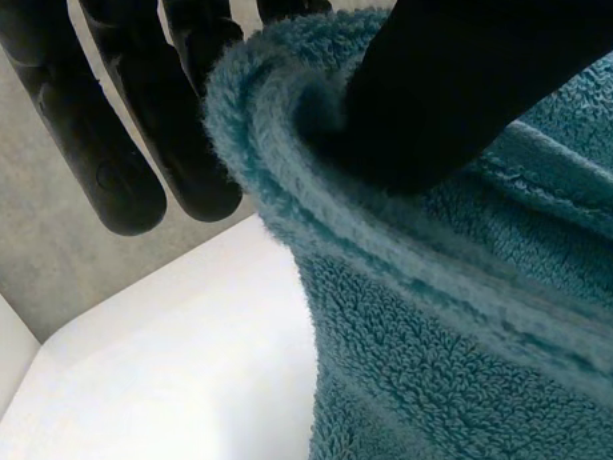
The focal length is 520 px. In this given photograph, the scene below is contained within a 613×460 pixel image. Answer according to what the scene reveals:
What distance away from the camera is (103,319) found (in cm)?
60.4

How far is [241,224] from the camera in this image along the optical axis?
65.9cm

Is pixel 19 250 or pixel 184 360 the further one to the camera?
pixel 19 250

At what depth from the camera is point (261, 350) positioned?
1.243 ft

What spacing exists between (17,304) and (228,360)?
0.393 metres

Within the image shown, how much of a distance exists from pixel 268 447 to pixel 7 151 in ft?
1.629

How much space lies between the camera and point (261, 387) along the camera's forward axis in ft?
1.105

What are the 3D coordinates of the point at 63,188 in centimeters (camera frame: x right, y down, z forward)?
(-29.5, -5.0, 61.4)

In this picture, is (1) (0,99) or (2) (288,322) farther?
(1) (0,99)

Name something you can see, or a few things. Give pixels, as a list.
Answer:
- towel (483,408)

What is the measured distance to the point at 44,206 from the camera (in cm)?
61.4

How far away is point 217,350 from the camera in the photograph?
41.1cm

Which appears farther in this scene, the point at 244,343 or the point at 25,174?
the point at 25,174

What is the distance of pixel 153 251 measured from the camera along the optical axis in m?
0.660

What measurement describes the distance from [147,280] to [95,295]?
75 millimetres

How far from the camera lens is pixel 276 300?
1.434 ft

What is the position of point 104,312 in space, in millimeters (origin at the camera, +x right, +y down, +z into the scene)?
(-245, 100, 620)

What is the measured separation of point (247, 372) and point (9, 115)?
17.24 inches
